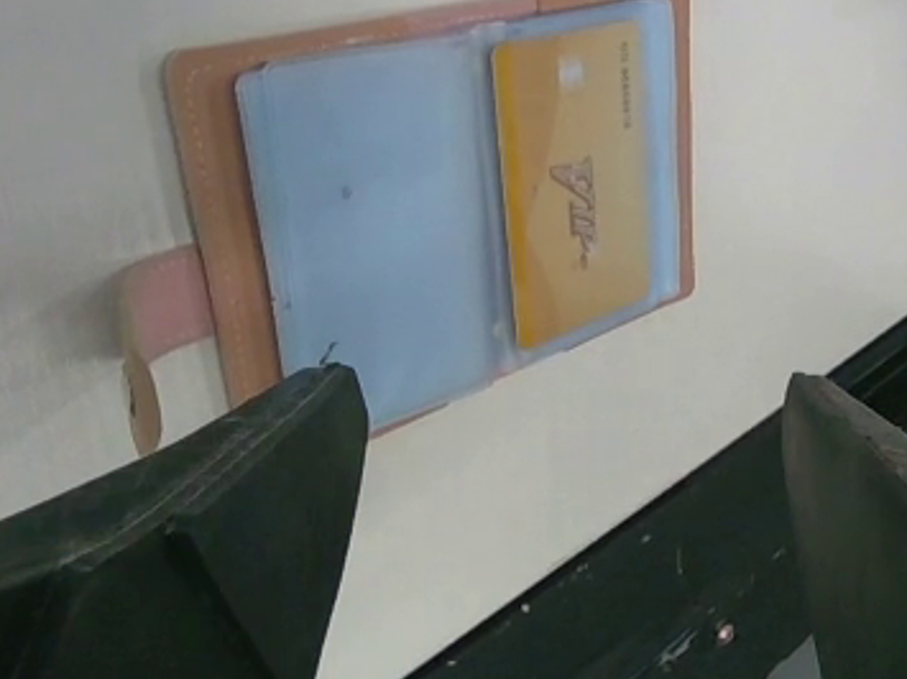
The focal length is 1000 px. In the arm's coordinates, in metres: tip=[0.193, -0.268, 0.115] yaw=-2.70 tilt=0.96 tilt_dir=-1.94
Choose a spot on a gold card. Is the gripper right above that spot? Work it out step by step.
Gold card: at (573, 139)
Where the gripper would land: (243, 254)
Gap right in the picture ≈ 0.097 m
Gap up in the picture ≈ 0.015 m
Picture right, in the arm's axes = (cos(yaw), sin(yaw)) = (cos(-2.70), sin(-2.70)) = (-0.904, -0.427)
Picture up, in the arm's axes = (-sin(yaw), cos(yaw)) = (0.427, -0.904)
Move = gap right * picture right + gap up * picture up = 0.097 * (-0.904, -0.427) + 0.015 * (0.427, -0.904) = (-0.081, -0.055) m
New position = tip + move = (0.193, -0.268) + (-0.081, -0.055) = (0.112, -0.323) m
Length of the move = sqrt((-0.081)^2 + (-0.055)^2) = 0.098 m
Lined up (within 0.02 m)? 0.098 >= 0.02, so no
